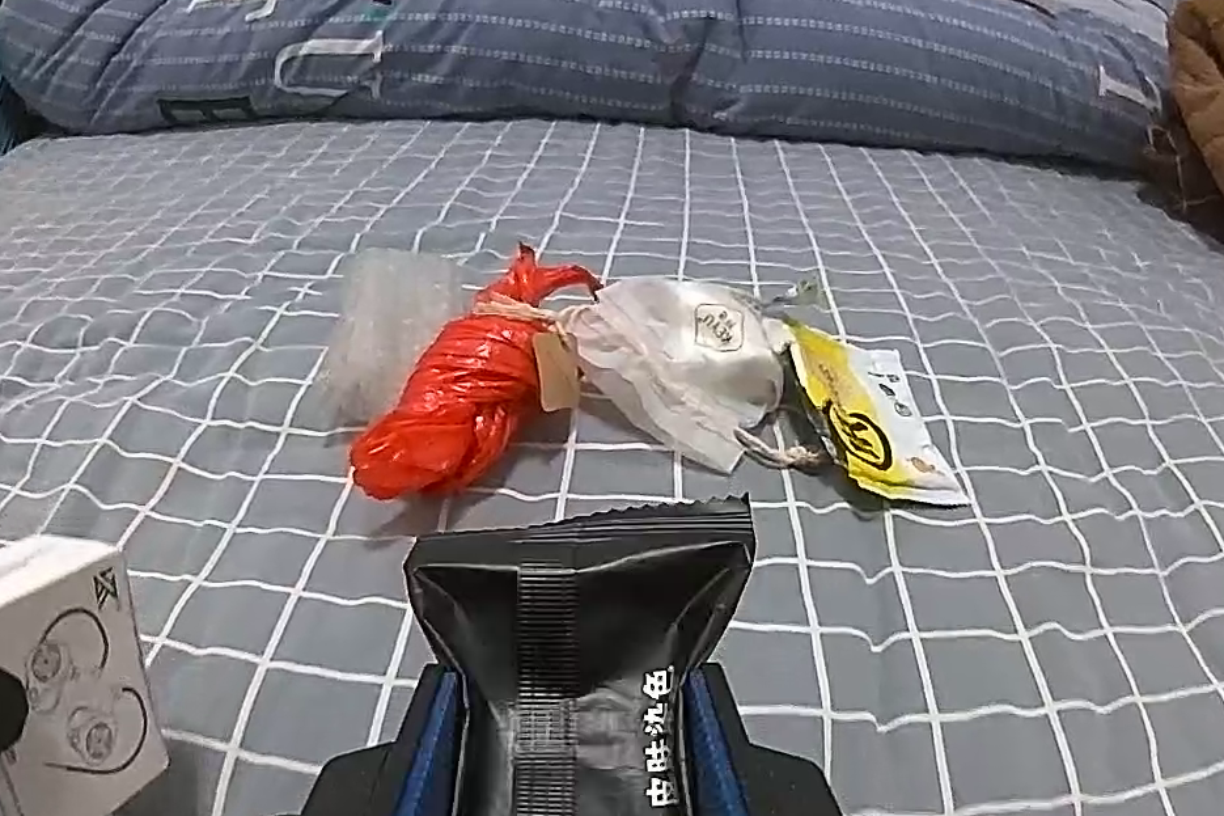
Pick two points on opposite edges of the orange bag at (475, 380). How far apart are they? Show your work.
Actual size ≈ 5.1 cm
Edge pixels: (429, 345), (523, 417)
Size in pixels = √((523 − 429)² + (417 − 345)²) = 118 px
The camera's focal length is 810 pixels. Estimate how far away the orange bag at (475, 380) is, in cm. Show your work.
Depth = focal length × actual size / size in pixels = 810 × 5.1 / 118 = 35.0 cm
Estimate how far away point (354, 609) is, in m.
0.29
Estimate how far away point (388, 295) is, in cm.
41.6
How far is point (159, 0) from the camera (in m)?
0.85
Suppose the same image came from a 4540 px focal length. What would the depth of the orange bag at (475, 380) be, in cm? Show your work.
Depth = focal length × actual size / size in pixels = 4540 × 5.1 / 118 = 196.2 cm
